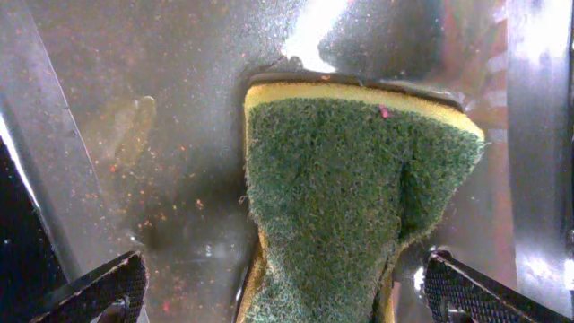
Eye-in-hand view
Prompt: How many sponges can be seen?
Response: There is one sponge.

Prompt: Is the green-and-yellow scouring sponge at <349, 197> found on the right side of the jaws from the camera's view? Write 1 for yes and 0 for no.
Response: 1

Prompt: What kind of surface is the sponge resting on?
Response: A shiny, greyish, smooth surface

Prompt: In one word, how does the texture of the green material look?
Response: Fuzzy

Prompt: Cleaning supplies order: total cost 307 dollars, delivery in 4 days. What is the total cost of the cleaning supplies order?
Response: The total cost is 307 dollars.

